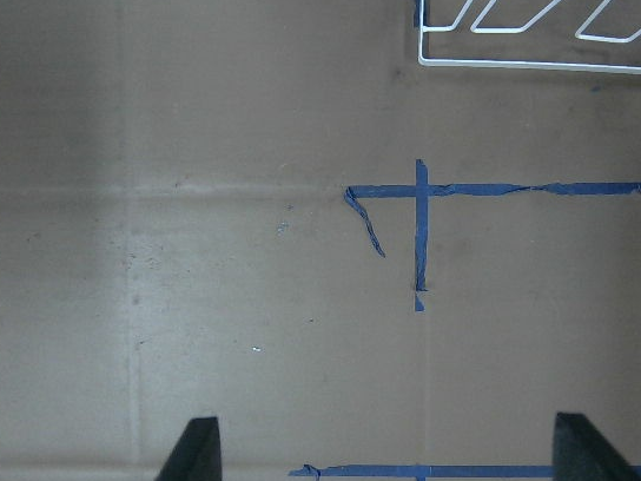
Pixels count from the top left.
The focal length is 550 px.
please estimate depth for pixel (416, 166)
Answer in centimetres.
About 45.4 centimetres.
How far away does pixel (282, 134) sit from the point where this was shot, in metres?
About 0.460 metres.
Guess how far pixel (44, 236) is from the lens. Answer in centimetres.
About 47.9 centimetres.
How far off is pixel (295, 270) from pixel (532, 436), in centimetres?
About 24.5 centimetres.
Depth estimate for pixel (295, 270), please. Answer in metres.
About 0.466 metres.
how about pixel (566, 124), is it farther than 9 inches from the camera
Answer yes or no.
Yes.
